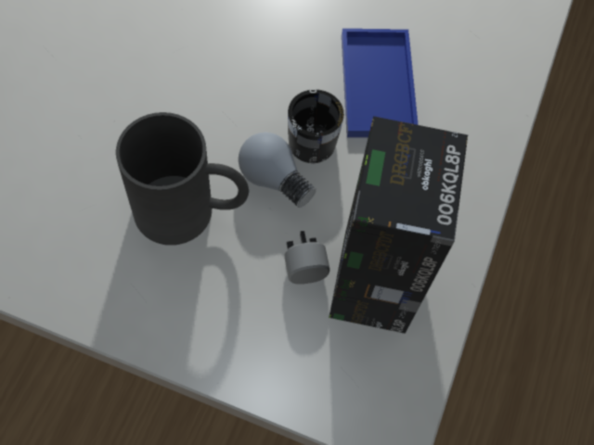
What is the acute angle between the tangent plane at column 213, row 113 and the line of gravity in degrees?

90

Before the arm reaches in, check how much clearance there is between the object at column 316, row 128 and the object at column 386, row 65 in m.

0.011

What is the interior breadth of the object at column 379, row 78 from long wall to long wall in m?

0.064

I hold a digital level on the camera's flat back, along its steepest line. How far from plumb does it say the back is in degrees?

64

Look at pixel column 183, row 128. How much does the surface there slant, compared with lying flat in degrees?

90

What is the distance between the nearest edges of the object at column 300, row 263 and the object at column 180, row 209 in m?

0.055

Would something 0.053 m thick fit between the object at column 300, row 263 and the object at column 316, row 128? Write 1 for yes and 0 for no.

1

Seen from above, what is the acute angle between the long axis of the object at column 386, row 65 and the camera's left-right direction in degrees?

89

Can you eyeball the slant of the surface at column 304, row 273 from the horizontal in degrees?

89

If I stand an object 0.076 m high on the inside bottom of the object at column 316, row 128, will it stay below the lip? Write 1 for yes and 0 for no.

0

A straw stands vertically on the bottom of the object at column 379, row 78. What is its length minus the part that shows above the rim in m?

0.009

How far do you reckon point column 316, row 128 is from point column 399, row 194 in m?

0.273

